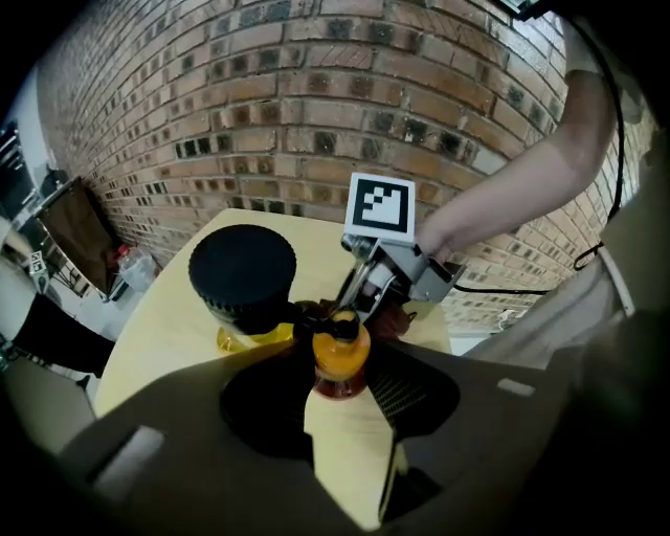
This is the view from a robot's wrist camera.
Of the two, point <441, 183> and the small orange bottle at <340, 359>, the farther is point <441, 183>.
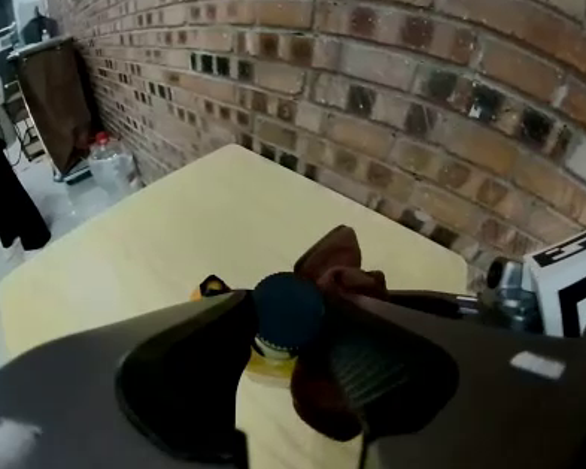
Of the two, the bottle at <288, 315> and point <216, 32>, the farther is point <216, 32>.
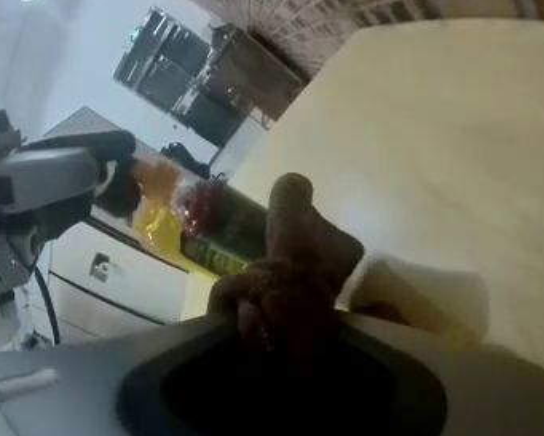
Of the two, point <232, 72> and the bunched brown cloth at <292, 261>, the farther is point <232, 72>.
